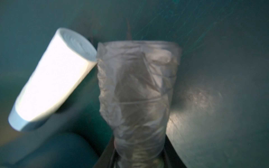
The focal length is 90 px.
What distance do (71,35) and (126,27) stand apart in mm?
62

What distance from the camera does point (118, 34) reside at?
11.7 cm

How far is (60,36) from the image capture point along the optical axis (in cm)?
9.4

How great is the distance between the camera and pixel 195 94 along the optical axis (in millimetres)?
107

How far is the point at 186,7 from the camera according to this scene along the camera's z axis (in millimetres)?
95

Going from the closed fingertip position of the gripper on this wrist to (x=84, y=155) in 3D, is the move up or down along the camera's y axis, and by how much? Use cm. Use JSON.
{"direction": "down", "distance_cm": 4.1}

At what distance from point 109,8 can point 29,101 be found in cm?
14.6

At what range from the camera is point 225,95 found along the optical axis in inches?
3.98

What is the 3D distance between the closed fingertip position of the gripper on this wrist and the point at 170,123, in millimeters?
50

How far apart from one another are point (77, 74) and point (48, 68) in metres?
0.031

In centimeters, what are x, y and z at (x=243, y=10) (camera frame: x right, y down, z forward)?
(10.0, -6.0, 8.6)

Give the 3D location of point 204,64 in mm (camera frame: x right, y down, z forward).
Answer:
(75, -15, 100)

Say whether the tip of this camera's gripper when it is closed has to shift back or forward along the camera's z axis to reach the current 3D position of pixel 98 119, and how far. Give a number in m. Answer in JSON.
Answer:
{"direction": "forward", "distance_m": 0.048}

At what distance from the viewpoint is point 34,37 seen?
149 millimetres

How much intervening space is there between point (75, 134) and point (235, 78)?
210mm

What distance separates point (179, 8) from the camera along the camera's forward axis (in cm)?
9.7

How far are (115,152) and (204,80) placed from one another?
4.22 inches

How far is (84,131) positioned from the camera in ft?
0.502

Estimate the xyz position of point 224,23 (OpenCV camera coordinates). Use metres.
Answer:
(0.087, -0.051, 0.090)

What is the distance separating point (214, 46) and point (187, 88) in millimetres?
47

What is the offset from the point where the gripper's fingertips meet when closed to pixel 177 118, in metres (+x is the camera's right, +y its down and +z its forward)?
(0.050, -0.007, 0.023)

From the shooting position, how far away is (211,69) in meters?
0.099
